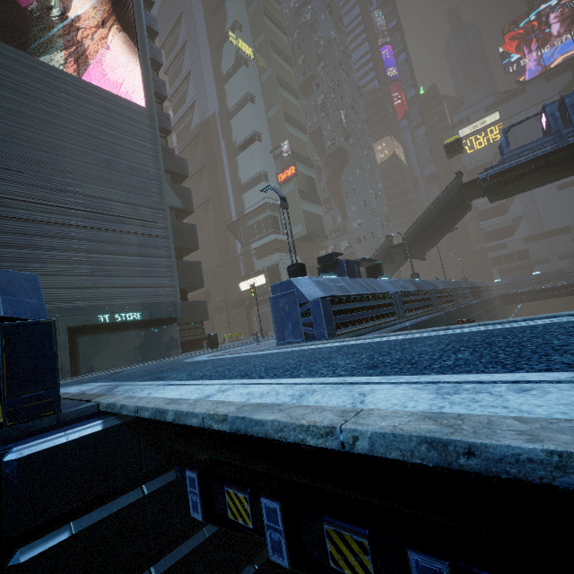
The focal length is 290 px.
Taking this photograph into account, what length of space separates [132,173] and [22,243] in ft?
21.7

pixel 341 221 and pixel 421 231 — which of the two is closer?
pixel 421 231

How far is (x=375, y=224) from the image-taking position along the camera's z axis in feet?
164

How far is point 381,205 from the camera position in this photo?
55.2 metres

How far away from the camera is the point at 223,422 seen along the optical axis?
6.73 ft

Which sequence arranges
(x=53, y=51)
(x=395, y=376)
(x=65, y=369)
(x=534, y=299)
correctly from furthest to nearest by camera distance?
(x=534, y=299)
(x=53, y=51)
(x=65, y=369)
(x=395, y=376)

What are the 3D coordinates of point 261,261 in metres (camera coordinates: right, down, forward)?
(-3.50, -3.50, 39.28)

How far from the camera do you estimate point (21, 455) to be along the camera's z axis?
291 cm

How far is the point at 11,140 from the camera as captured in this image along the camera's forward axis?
40.8 feet

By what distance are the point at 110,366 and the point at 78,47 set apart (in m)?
38.2

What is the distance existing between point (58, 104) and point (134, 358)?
42.9 feet

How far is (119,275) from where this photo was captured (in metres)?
14.5

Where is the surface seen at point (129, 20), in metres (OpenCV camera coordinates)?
(-11.17, -18.94, 20.38)

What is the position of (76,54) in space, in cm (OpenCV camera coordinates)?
(-2331, -2580, 3181)

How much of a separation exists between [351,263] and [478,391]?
550 inches

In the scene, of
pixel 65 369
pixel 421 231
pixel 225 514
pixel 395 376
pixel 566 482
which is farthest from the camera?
pixel 421 231

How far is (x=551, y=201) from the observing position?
222 ft

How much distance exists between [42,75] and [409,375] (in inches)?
805

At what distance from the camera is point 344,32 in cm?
6184

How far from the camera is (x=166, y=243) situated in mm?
16750

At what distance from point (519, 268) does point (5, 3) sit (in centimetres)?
9768

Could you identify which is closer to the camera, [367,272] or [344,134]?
[367,272]

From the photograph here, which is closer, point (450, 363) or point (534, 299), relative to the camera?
point (450, 363)
